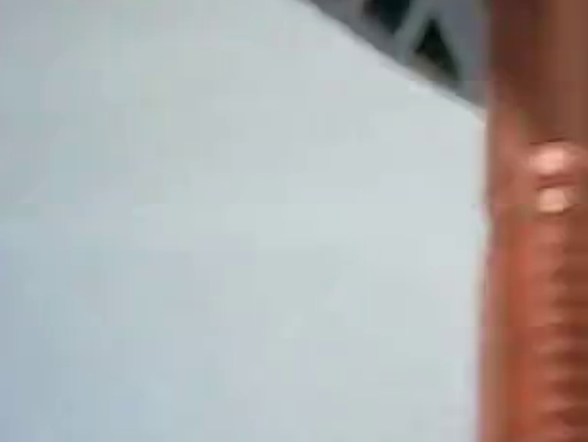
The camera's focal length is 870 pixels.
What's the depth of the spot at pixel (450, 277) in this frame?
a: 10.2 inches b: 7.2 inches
b
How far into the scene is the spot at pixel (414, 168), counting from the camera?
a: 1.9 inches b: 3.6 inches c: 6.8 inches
c
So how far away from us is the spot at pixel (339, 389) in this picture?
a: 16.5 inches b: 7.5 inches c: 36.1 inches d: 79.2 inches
b
